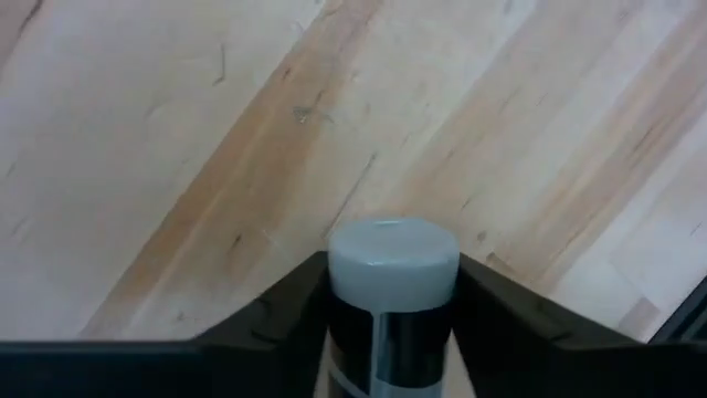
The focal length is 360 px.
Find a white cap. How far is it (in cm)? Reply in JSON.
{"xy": [393, 255], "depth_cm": 8.3}
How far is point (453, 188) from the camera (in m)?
0.11
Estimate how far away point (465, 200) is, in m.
0.11
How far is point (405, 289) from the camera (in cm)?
8.2
